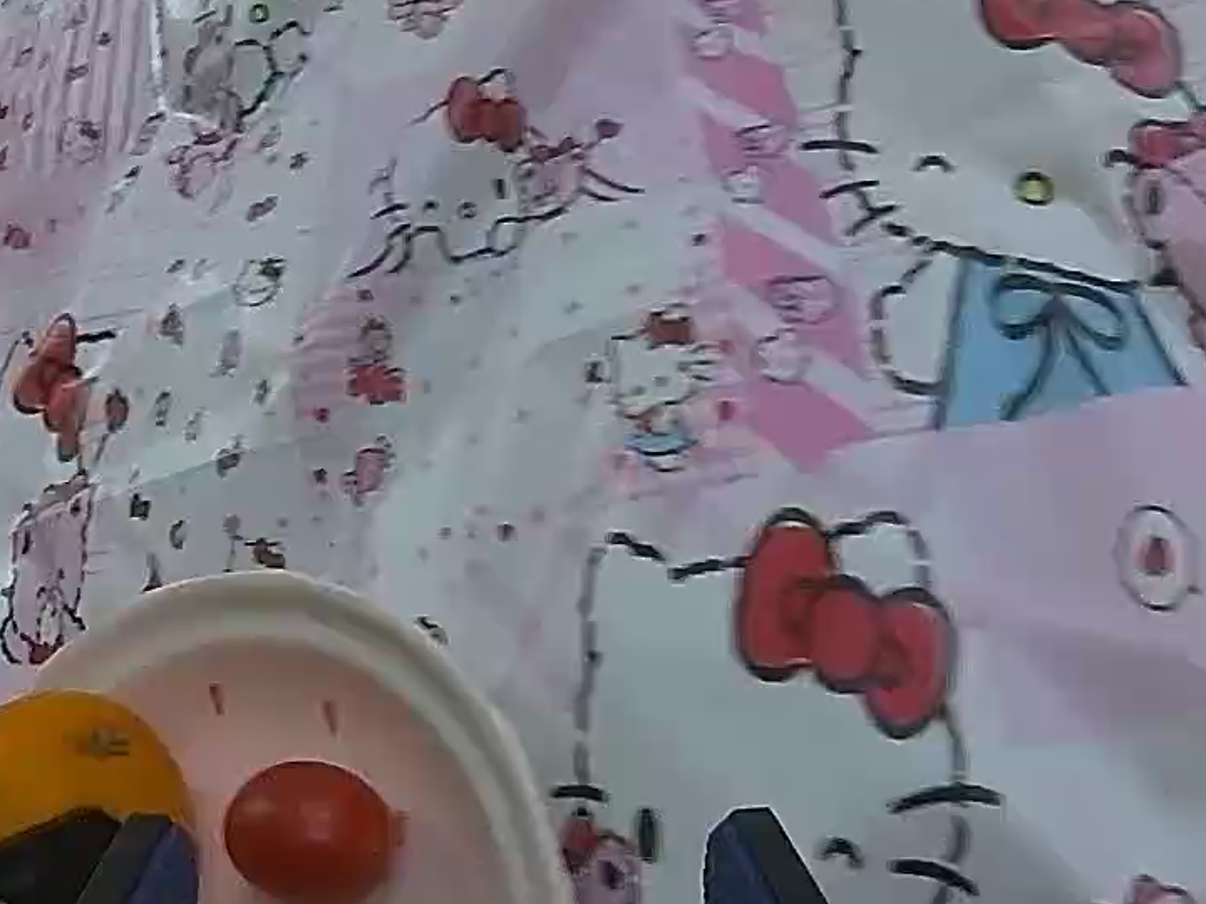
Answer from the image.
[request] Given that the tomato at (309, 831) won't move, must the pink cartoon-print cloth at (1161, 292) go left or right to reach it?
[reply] left
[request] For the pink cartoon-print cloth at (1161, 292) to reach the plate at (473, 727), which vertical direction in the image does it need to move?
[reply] down
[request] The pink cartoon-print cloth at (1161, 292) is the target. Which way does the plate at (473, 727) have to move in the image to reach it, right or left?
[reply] right
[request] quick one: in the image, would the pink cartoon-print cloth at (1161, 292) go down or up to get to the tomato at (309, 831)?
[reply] down
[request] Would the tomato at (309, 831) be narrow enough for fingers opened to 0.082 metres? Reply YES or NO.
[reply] YES
